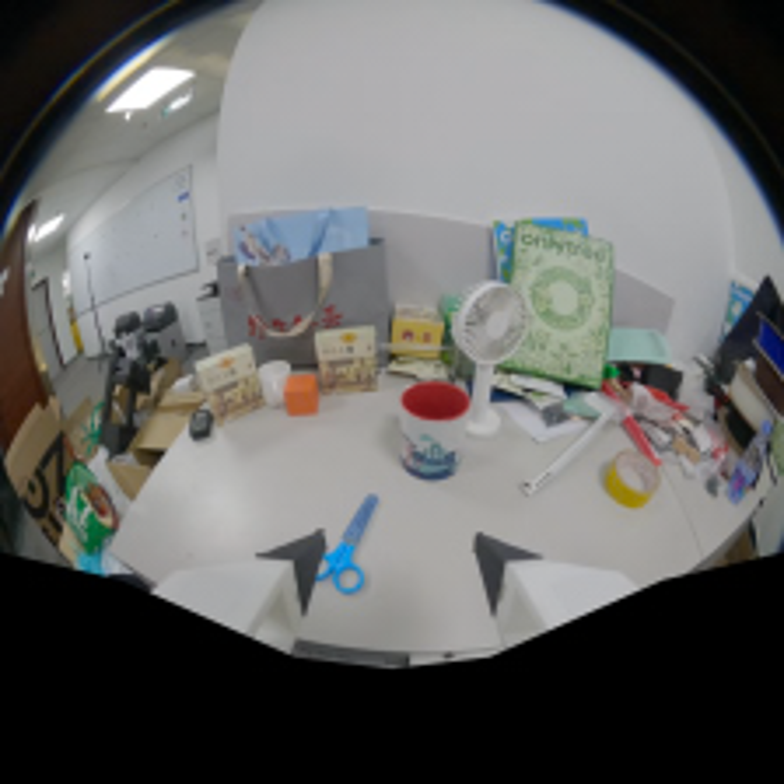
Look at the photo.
(1) Which is more close to camera, the cup at (425,449) or the orange cube? Reply in plain English.
Solution: The cup is nearer the lens.
(2) What's the straight distance from the orange cube at (299,393) over to the cup at (425,449)? Reply in plain English.
Solution: Just about 22.8 cm.
(3) Teleop here, how wide is the cup at (425,449) so I can set the jaws? Reply in plain English.
Solution: Roughly 6.5 cm.
(4) What's your best estimate of how long the cup at (425,449) is? Reply in plain English.
Solution: Maybe 11.7 cm.
